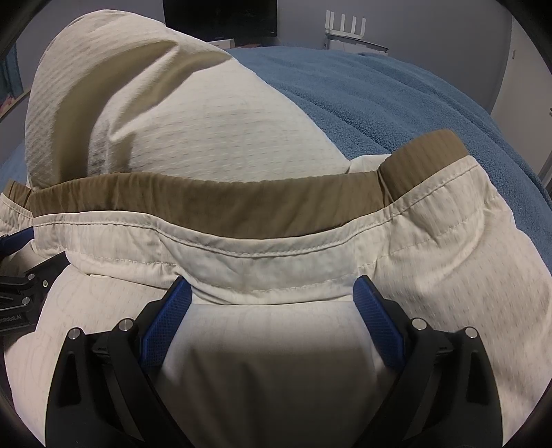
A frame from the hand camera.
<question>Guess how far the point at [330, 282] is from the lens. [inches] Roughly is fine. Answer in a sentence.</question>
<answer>It's roughly 4 in from the lens.</answer>
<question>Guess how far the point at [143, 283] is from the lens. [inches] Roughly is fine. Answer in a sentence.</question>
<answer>It's roughly 4 in from the lens.</answer>
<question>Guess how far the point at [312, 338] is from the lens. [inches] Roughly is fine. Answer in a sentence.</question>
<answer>It's roughly 3 in from the lens.</answer>
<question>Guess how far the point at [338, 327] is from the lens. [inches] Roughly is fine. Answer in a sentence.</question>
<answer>It's roughly 4 in from the lens.</answer>
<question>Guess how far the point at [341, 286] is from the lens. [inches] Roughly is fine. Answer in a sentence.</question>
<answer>It's roughly 4 in from the lens.</answer>
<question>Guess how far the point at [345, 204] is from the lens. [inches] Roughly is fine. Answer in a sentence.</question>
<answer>It's roughly 4 in from the lens.</answer>
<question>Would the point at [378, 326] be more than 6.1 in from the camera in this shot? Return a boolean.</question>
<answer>False</answer>
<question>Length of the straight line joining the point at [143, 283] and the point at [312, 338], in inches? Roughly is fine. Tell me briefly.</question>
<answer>4 in</answer>
